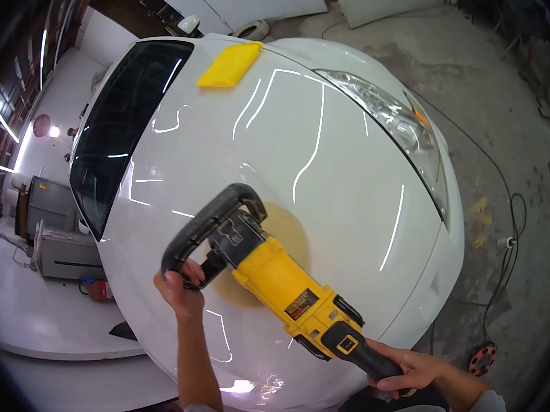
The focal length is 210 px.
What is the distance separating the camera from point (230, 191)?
9.88 inches

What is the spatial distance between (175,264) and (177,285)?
2.7 centimetres

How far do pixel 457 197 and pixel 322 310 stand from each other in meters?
0.562

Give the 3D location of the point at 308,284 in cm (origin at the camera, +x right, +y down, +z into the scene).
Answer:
(4.4, 10.5, 26.7)

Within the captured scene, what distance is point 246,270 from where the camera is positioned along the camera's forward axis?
11.03 inches

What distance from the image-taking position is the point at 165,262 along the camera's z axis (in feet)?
0.782

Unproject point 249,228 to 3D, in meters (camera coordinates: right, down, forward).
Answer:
(-0.038, 0.033, 0.310)

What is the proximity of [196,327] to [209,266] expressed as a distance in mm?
112

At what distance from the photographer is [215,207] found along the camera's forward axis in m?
0.243

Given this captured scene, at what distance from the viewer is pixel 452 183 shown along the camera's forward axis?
1.514 ft

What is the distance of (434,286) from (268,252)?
508mm

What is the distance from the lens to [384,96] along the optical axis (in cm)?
49.7

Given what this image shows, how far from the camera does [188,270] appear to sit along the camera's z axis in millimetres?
287

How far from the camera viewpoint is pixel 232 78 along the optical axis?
56.1cm

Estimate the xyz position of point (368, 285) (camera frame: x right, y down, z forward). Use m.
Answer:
(0.449, 0.388, 0.899)

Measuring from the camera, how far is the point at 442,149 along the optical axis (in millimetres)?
470

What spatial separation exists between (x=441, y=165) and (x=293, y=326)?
22.63 inches

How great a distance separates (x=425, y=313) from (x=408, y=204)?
0.452m
